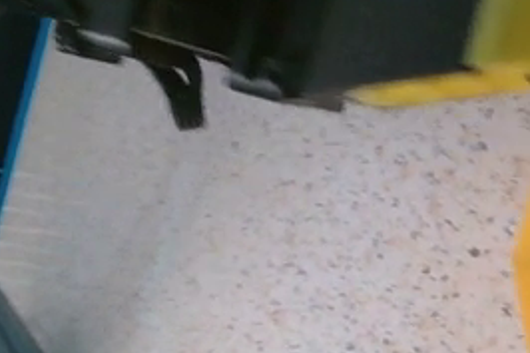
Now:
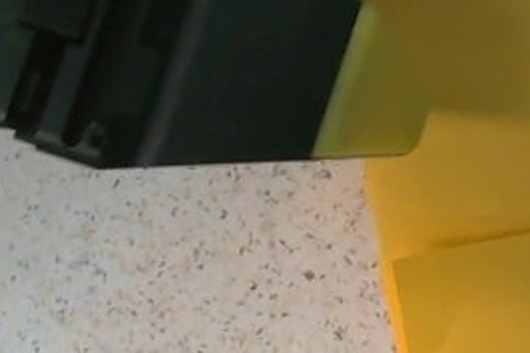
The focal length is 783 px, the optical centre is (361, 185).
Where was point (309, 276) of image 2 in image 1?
[475, 252]
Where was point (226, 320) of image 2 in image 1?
[405, 306]
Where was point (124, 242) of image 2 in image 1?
[318, 241]
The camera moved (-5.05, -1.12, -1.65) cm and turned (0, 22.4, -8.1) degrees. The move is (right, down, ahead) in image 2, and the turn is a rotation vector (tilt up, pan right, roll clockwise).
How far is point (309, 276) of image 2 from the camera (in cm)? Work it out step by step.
Match in image 1: (475, 252)
Lens distortion: small
Corrected for the turn = (475, 252) rotated by (0, -22.4, 8.1) degrees = (154, 247)
Disparity in x = 154 − 309 = -155 px
Pixels from centre = 154 − 361 = -207 px
Depth = (focal length × move right − pixels from centre × move ahead) / disparity = (783 × (-5.05) − (-207) × (-1.65)) / (-155) = (-3954.15 − 341.55) / (-155) = -4295.7 / (-155) = 27.7 cm
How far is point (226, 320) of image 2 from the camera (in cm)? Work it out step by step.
Match in image 1: (405, 306)
Lens distortion: small
Corrected for the turn = (405, 306) rotated by (0, -22.4, 8.1) degrees = (70, 296)
Disparity in x = 70 − 226 = -156 px
Pixels from centre = 70 − 361 = -291 px
Depth = (focal length × move right − pixels from centre × move ahead) / disparity = (783 × (-5.05) − (-291) × (-1.65)) / (-156) = (-3954.15 − 480.15) / (-156) = -4434.3 / (-156) = 28.4 cm
